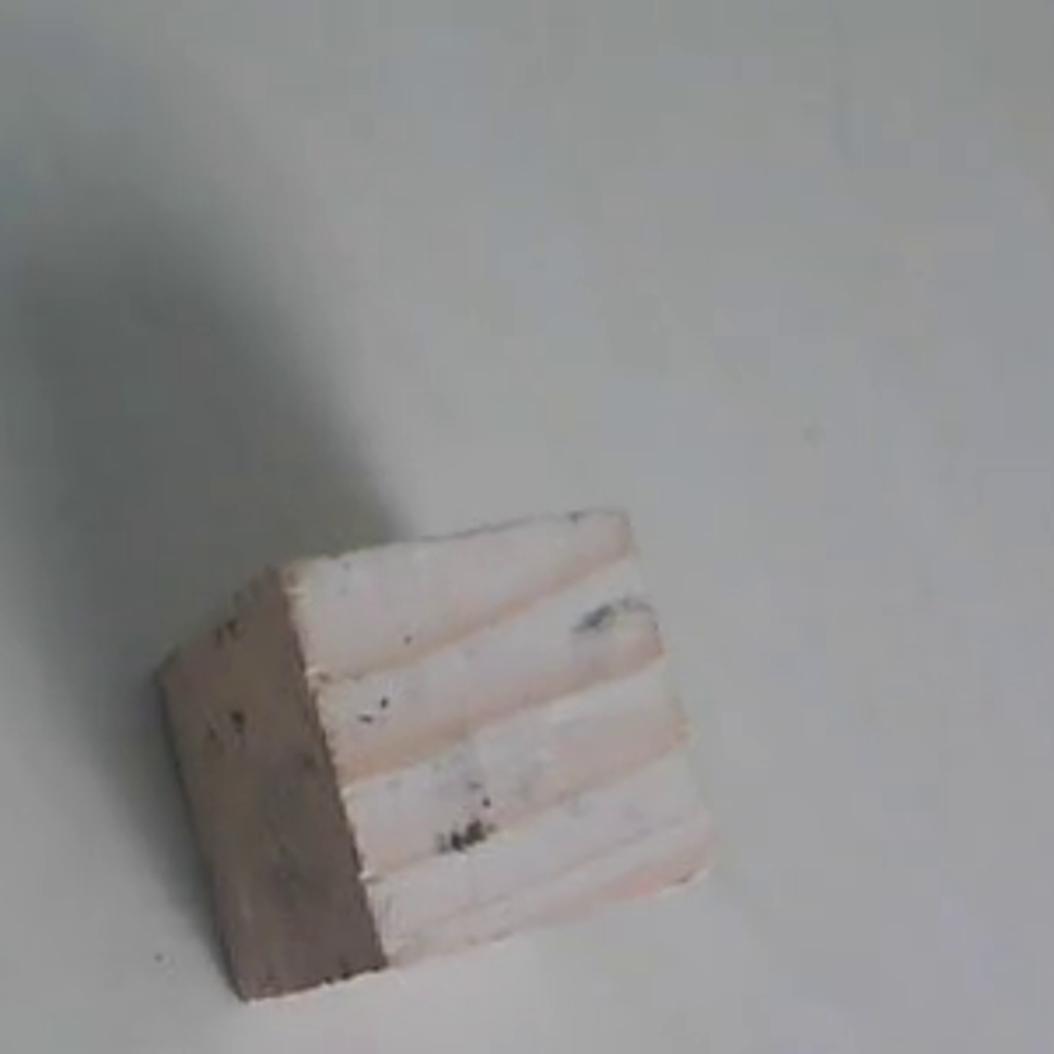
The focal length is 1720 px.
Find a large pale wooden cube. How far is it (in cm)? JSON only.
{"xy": [425, 733], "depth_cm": 20.3}
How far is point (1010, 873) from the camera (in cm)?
31.2
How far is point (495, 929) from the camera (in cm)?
20.3
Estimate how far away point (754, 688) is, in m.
0.293
